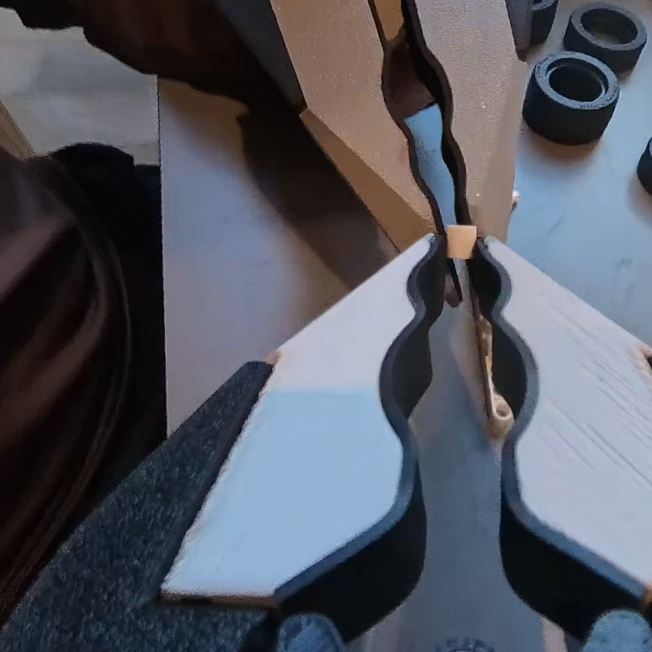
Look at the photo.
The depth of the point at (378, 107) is 155mm.
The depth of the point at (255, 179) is 270mm.
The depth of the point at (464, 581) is 184mm.
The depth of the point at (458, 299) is 207mm.
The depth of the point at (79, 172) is 424mm.
